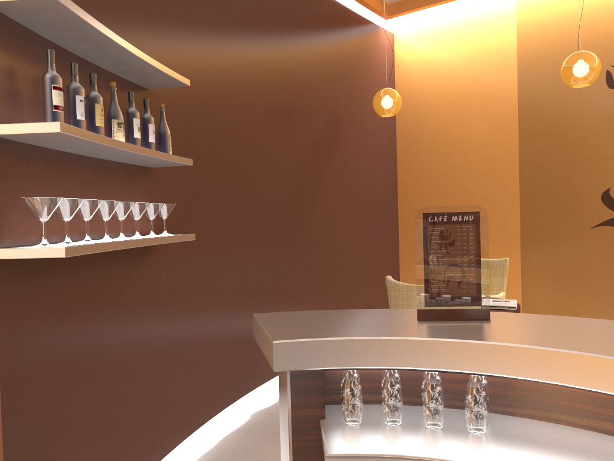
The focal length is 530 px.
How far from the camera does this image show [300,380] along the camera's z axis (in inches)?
69.0

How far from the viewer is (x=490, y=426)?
65.2 inches

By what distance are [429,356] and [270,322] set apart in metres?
0.62

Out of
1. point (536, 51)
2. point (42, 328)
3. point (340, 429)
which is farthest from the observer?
point (536, 51)

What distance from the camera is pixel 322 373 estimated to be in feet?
5.75

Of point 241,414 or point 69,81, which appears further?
point 241,414

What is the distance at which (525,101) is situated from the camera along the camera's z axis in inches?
232

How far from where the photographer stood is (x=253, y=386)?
4.30 metres

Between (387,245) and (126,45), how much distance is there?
4.79 metres

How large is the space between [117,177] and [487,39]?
4.96 m

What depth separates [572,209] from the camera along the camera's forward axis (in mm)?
5645

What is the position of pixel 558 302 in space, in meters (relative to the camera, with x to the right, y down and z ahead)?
(2.73, 0.78, 5.77)

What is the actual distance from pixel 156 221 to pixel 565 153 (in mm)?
4520

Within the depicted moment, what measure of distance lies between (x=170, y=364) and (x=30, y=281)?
1.37 m

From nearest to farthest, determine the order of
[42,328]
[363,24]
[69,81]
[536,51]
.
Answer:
1. [42,328]
2. [69,81]
3. [536,51]
4. [363,24]

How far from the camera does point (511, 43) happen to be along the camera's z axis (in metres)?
5.96

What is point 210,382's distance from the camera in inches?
146

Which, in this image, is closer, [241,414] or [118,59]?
[118,59]

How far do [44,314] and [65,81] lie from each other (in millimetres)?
989

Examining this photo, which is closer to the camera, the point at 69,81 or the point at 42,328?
the point at 42,328

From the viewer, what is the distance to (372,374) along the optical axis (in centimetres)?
188

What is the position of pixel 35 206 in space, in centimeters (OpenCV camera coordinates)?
(-94, -8, 185)

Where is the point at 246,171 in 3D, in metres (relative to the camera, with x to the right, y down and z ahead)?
(-0.48, -0.47, 4.26)
